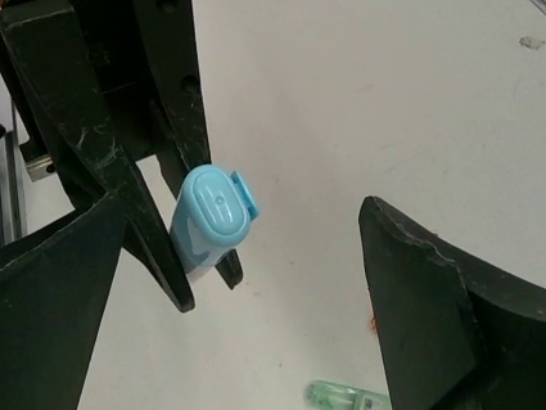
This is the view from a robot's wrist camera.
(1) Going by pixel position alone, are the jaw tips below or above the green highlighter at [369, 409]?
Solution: Above.
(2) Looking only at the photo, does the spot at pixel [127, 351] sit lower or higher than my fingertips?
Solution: Lower.
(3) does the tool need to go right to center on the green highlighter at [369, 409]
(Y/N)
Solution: Y.
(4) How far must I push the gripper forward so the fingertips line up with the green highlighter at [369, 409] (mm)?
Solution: ~12 mm.
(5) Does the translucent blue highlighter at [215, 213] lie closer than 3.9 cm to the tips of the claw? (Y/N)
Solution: Y.
